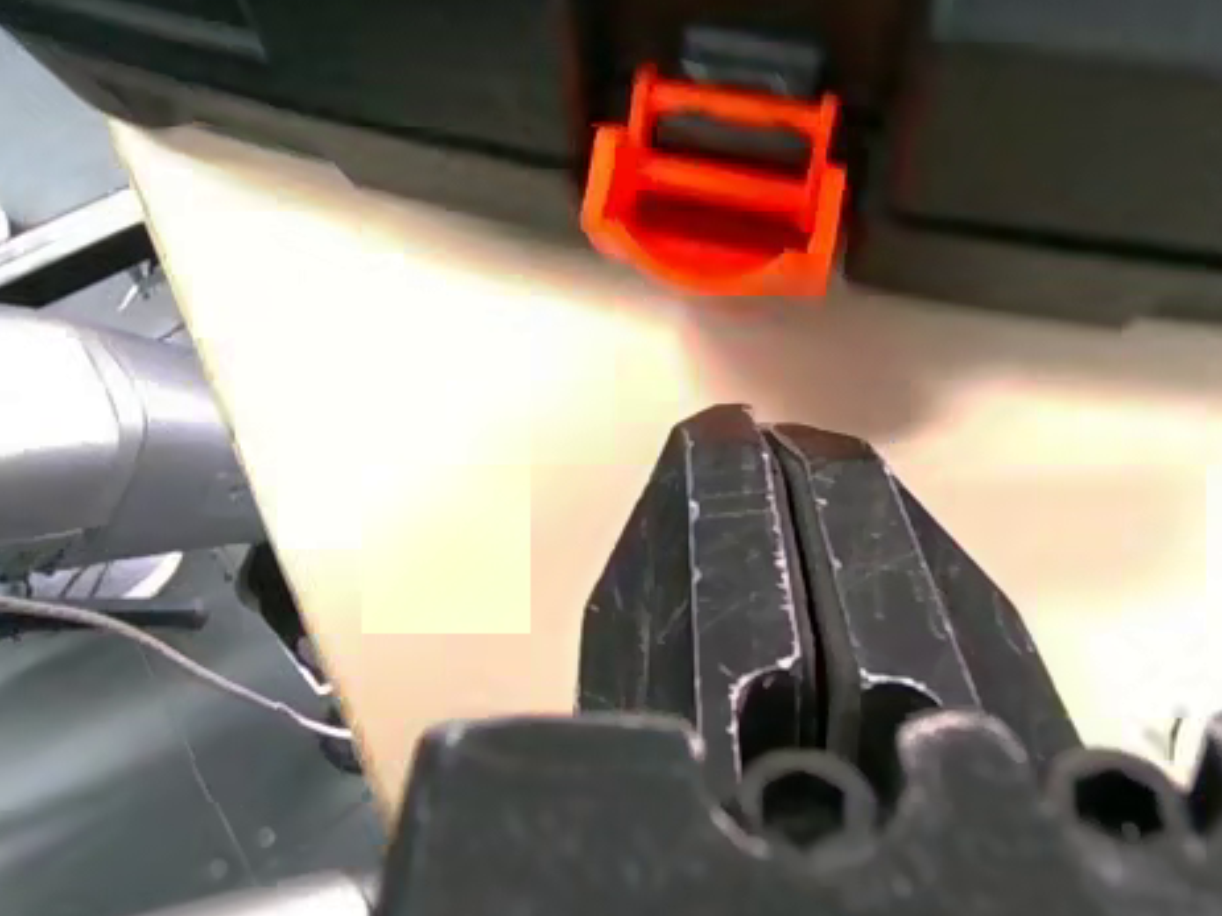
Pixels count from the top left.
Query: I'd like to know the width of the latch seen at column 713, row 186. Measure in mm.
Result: 29
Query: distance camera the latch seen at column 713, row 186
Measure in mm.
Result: 120
